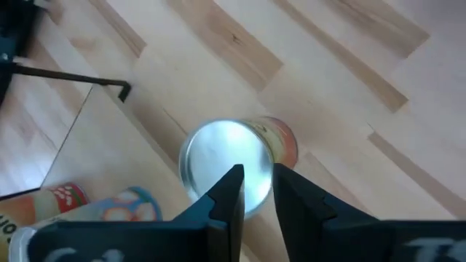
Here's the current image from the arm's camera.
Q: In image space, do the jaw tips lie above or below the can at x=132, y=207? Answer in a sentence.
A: The jaw tips appear above the can at x=132, y=207 in the photo.
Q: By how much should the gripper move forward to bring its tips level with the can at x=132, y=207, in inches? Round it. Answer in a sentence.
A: Looking down the gripper's axis, the fingertips are behind the can at x=132, y=207 by 4 inches.
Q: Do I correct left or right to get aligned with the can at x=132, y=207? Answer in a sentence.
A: Compared with the jaws, the can at x=132, y=207 is off to the left.
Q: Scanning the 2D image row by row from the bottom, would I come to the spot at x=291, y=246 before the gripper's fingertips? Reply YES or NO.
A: YES.
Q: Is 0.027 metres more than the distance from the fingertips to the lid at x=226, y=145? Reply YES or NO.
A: NO.
